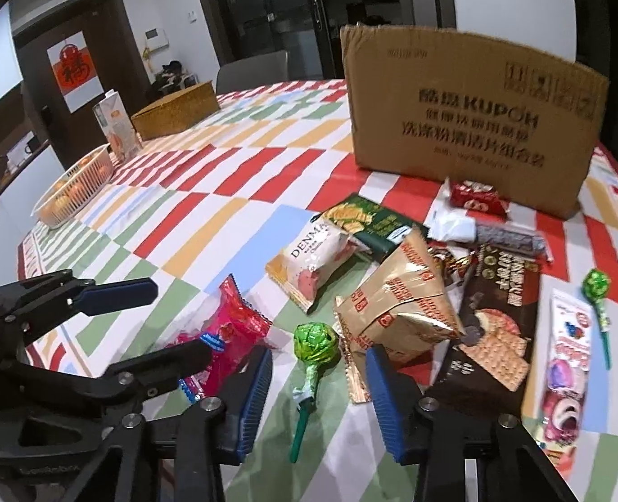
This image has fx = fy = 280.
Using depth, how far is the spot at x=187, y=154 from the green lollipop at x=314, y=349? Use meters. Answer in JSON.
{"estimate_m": 0.448}
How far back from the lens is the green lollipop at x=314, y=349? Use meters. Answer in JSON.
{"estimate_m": 0.135}
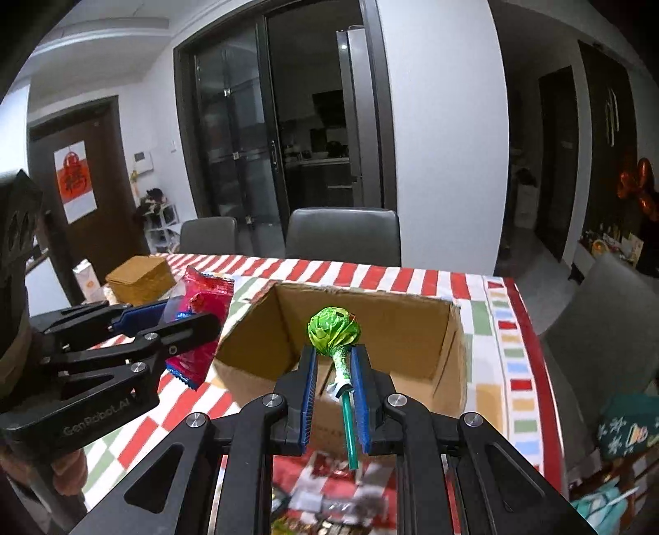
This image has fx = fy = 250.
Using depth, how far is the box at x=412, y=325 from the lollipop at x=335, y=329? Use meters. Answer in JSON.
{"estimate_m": 0.202}
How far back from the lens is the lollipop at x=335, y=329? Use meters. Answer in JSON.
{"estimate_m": 0.113}
